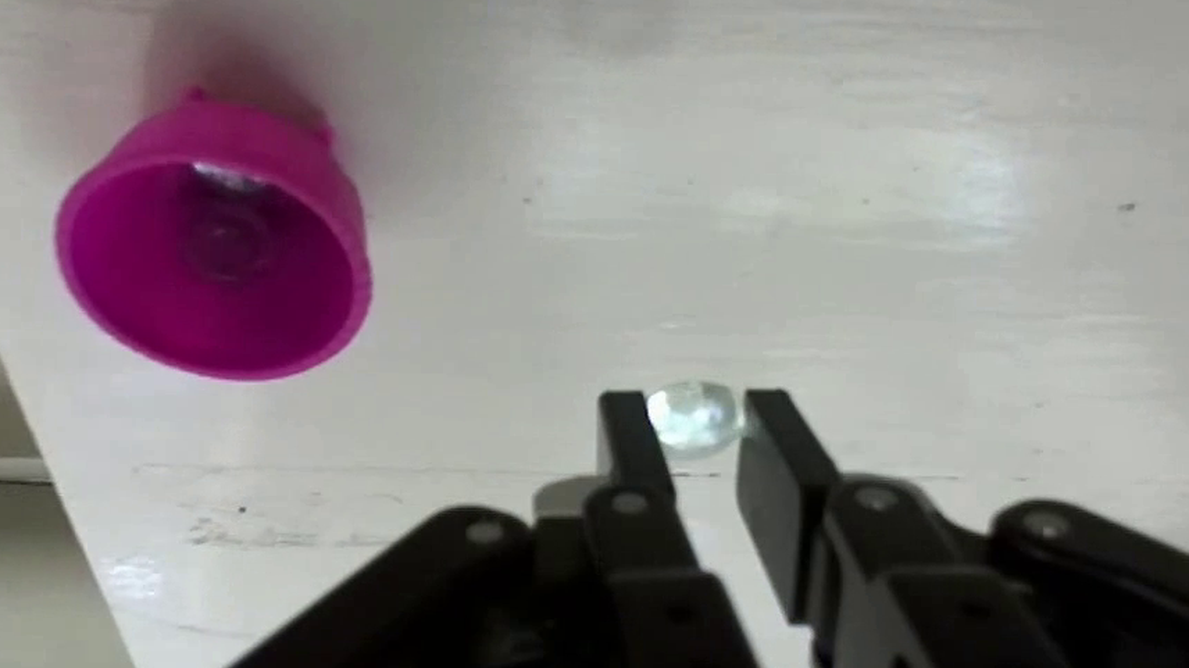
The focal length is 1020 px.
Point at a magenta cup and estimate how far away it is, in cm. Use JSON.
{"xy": [218, 310], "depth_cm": 22.4}
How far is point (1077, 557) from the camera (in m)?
0.114
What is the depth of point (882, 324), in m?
0.257
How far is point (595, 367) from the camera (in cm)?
26.7
